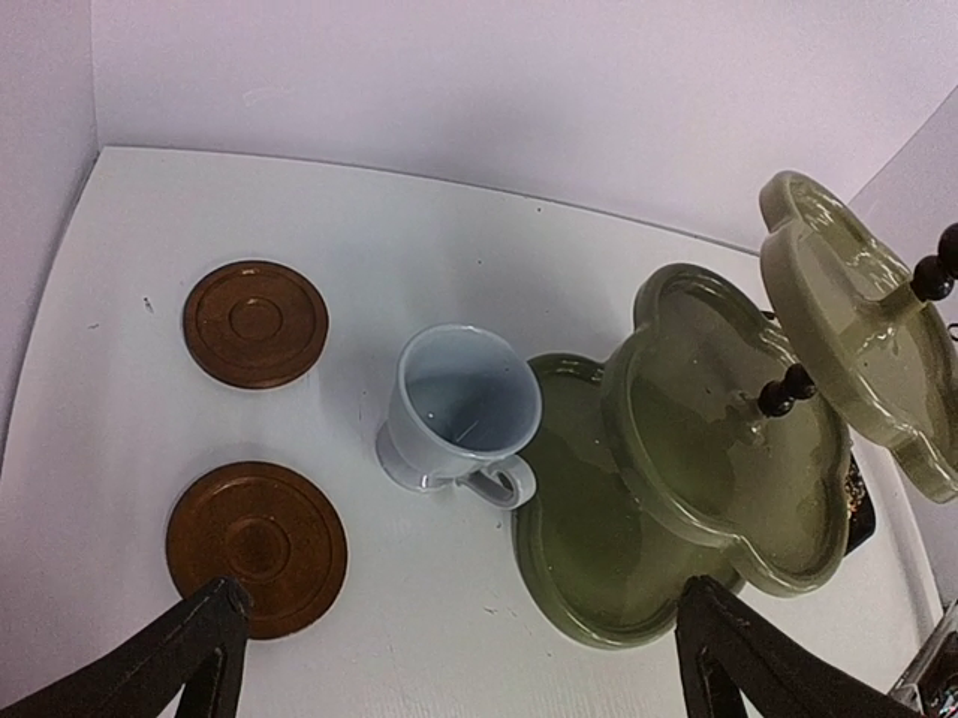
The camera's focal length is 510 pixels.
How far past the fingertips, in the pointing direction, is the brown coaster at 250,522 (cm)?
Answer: 14.3 centimeters
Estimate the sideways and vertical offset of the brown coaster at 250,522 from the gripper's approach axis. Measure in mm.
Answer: left: 128 millimeters / down: 123 millimeters
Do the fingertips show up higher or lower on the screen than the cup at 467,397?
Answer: lower
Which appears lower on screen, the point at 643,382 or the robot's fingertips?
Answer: the robot's fingertips
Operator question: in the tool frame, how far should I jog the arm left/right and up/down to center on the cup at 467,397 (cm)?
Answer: right: 0.2 centimeters / down: 8.3 centimeters
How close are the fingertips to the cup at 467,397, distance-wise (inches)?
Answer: 9.6 inches
